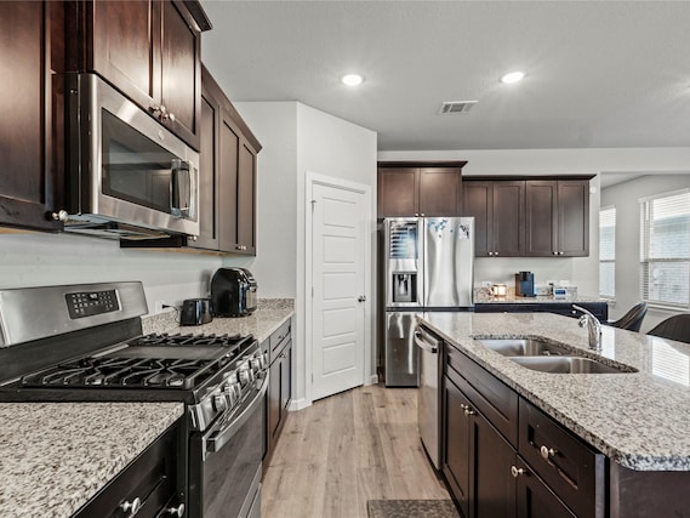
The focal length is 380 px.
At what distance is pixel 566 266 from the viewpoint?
4954 millimetres

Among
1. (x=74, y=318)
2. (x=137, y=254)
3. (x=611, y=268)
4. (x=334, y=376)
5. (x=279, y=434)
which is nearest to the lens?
(x=74, y=318)

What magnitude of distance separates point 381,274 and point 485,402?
2797 millimetres

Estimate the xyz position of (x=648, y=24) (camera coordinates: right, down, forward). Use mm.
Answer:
(1888, -1458, 2368)

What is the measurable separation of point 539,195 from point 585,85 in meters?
1.72

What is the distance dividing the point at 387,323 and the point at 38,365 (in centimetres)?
314

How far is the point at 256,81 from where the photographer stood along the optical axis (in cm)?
312

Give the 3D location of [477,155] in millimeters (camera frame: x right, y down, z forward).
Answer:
(1732, -1351, 4980)

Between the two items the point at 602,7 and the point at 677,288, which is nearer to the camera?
the point at 602,7

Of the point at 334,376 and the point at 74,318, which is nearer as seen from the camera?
the point at 74,318

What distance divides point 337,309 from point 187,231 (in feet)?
7.64

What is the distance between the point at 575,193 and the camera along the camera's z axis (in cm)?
470

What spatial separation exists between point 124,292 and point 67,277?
0.85 feet

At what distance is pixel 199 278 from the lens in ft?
9.54

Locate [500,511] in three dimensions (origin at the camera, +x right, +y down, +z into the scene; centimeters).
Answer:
(56, 91, 137)

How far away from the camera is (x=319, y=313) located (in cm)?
358

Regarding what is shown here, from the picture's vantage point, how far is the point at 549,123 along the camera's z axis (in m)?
4.03

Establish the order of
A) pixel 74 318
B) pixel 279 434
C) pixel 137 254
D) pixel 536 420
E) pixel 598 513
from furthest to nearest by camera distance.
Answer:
pixel 279 434
pixel 137 254
pixel 74 318
pixel 536 420
pixel 598 513

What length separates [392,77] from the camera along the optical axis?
3.04 metres

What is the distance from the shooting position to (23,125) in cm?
88

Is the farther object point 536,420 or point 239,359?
point 239,359

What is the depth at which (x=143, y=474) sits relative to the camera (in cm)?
86

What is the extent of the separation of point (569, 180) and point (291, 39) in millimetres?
3843
